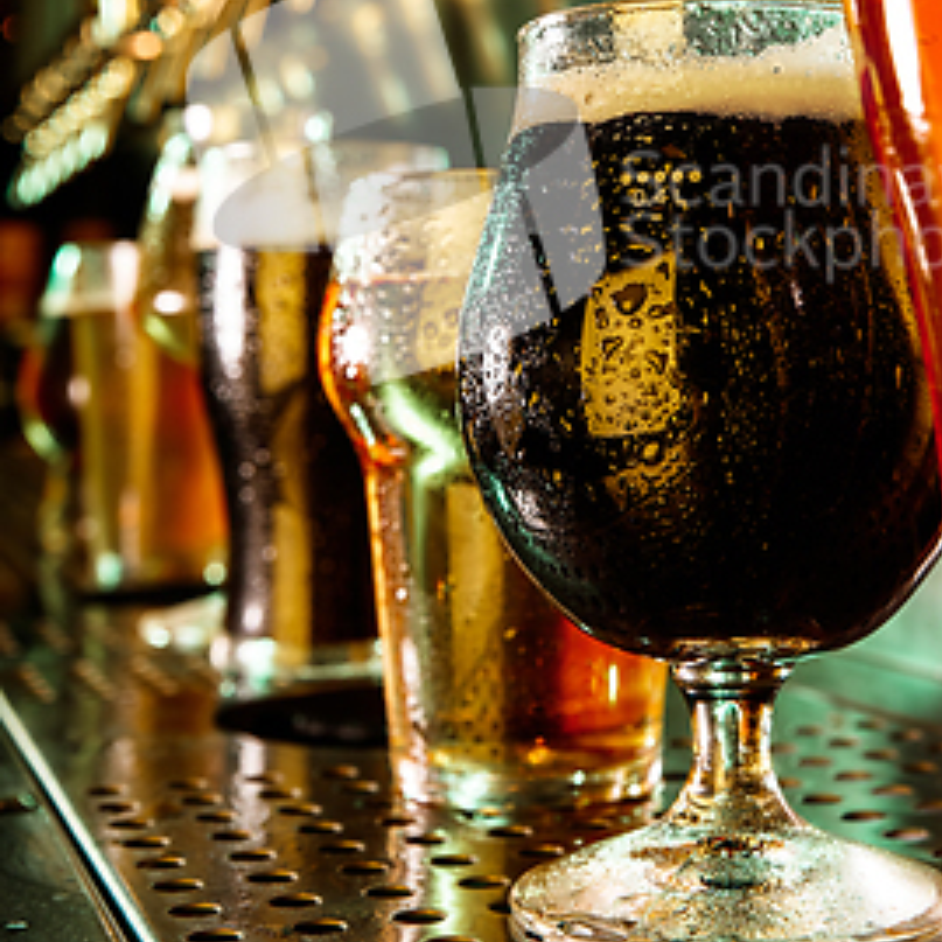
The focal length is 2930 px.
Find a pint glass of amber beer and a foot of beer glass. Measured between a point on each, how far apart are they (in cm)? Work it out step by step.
Pint glass of amber beer: pixel (446, 548), depth ≈ 61.0 cm
Foot of beer glass: pixel (730, 866), depth ≈ 49.7 cm
Gap across the image ≈ 6.7 cm
Depth gap = 61.0 - 49.7 = 11.3 cm
Straight-line distance = sqrt(gap across the image^2 + depth gap^2) = sqrt(6.7^2 + 11.3^2) = 13.1 cm
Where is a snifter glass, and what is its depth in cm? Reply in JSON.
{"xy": [705, 446], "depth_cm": 49.2}
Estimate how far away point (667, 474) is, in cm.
49.2
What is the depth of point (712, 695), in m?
0.51
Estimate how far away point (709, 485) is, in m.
0.49
